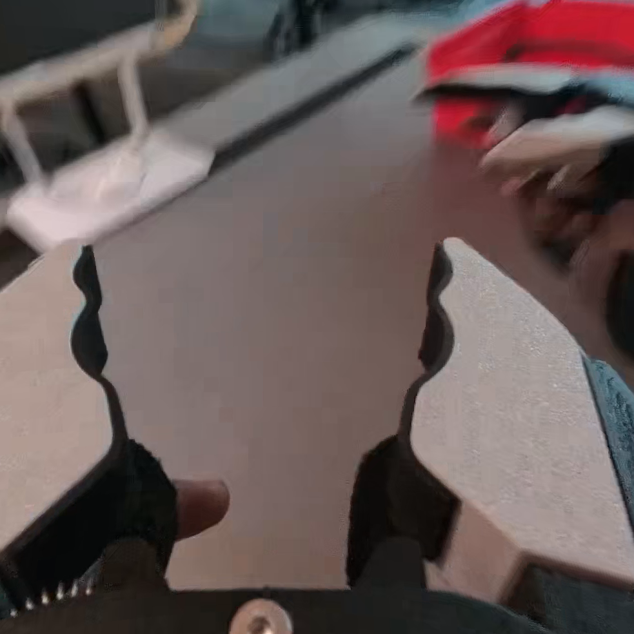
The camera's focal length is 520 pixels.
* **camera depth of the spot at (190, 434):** 0.361 m
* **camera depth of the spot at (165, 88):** 2.720 m
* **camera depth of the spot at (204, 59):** 2.970 m
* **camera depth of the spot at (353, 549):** 0.302 m
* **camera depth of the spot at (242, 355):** 0.406 m
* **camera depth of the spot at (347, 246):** 0.489 m
